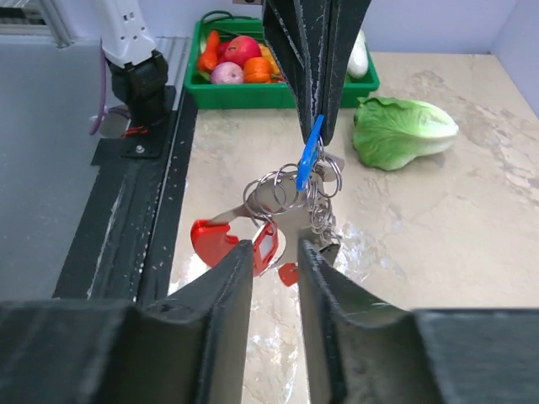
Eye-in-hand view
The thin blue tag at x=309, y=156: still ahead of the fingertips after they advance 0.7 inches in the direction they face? Yes.
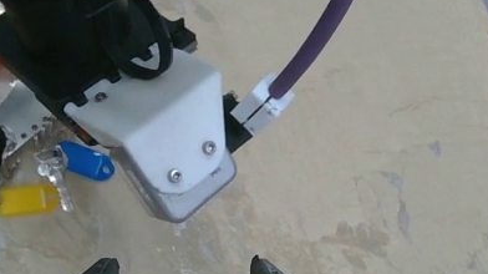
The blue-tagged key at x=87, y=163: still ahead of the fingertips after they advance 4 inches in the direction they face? Yes.
